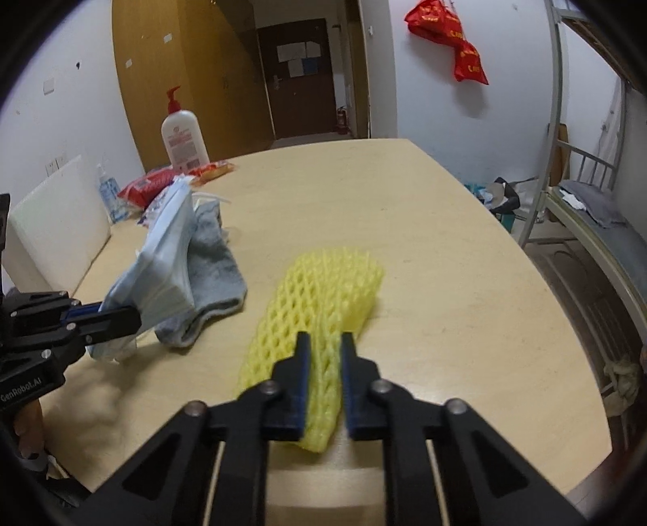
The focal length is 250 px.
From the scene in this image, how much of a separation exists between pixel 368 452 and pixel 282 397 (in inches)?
2.38

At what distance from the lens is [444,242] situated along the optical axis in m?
0.201

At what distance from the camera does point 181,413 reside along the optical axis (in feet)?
0.198

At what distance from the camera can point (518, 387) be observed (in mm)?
102

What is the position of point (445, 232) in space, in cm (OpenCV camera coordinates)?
(11.4, -4.1, 21.1)

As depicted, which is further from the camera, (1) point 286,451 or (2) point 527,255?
(2) point 527,255

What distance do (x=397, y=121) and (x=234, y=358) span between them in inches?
61.93

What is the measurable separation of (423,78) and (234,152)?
5.491 ft

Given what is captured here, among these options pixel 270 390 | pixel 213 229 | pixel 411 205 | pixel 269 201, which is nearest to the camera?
pixel 270 390

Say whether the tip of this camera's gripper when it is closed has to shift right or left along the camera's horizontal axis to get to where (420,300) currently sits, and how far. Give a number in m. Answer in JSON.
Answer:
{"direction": "right", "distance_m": 0.064}

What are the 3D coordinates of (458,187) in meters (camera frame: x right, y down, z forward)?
(0.177, -0.116, 0.277)

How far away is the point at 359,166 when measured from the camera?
0.343m

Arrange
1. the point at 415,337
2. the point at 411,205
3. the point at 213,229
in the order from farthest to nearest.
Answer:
1. the point at 411,205
2. the point at 213,229
3. the point at 415,337

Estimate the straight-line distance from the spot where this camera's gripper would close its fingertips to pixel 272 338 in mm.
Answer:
29

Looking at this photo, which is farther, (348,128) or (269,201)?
(348,128)

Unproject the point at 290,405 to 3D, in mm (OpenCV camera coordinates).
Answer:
(-11, 43, 73)

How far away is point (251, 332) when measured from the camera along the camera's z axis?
0.511ft

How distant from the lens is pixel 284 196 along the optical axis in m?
0.293

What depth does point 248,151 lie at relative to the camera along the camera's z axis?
7.651 ft

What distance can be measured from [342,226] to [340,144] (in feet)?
0.981

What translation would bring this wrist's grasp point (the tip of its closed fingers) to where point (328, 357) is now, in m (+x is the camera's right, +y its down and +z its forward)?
(0.001, 0.002, -0.017)

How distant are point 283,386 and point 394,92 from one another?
1.644m

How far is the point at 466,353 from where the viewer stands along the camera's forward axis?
12.7 cm

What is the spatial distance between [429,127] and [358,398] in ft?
5.466

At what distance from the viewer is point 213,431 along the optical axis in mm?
62

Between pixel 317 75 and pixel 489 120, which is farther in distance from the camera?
pixel 317 75

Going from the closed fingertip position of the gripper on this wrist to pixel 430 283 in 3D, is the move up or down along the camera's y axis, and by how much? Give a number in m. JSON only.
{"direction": "up", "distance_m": 0.031}
